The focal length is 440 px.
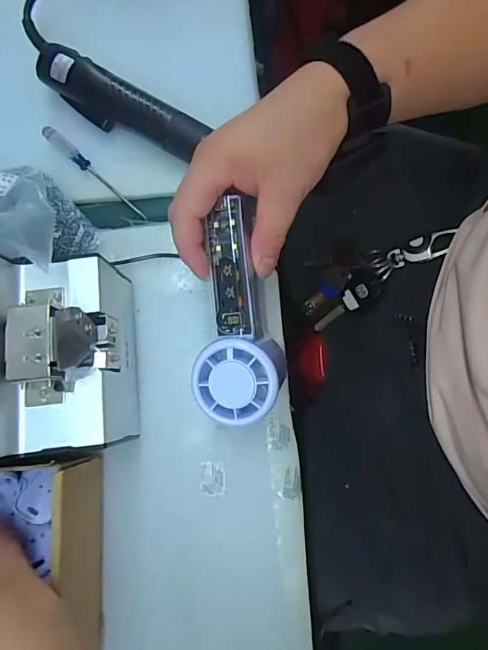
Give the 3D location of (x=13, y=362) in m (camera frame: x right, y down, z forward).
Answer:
(-0.134, 0.021, 0.259)

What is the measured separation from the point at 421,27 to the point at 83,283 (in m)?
0.278

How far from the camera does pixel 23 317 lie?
0.871 feet

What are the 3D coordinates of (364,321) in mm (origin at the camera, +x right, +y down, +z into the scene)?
(121, -4, 439)

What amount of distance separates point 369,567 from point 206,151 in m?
0.372

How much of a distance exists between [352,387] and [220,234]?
223 mm

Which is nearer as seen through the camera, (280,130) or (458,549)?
(280,130)

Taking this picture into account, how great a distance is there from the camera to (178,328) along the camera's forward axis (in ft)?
1.188

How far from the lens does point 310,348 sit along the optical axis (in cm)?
59.0

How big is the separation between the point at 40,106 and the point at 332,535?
470 millimetres

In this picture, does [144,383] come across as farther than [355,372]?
No

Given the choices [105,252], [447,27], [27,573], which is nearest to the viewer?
[27,573]

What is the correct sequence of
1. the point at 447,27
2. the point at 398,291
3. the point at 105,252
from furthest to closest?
the point at 398,291, the point at 105,252, the point at 447,27

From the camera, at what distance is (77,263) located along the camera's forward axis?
11.53 inches

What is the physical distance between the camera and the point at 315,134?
0.262 metres

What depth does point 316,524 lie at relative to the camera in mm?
407

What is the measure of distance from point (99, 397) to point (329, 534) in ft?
0.830

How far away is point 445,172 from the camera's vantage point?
451 millimetres

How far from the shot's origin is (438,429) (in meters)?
0.337

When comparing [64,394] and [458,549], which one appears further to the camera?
[458,549]

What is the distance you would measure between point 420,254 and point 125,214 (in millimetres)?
270

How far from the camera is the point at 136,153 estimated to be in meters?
0.383

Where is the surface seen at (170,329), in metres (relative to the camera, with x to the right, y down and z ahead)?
(-0.060, 0.003, 0.362)
